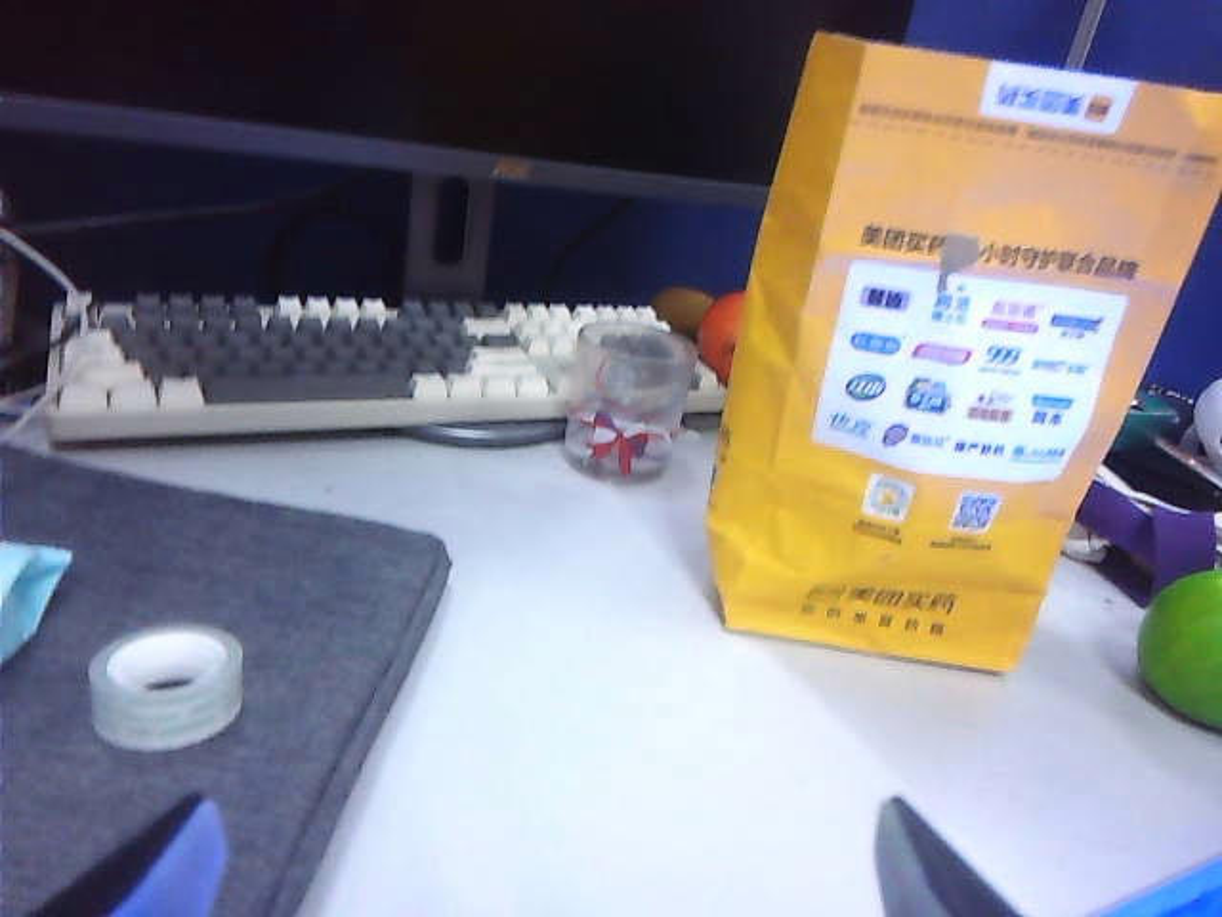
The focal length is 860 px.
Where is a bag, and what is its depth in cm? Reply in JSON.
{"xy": [982, 230], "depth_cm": 33.9}
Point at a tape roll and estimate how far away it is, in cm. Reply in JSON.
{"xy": [163, 682], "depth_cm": 29.8}
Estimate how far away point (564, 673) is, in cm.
38.6
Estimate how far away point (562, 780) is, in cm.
33.1
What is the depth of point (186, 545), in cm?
38.2
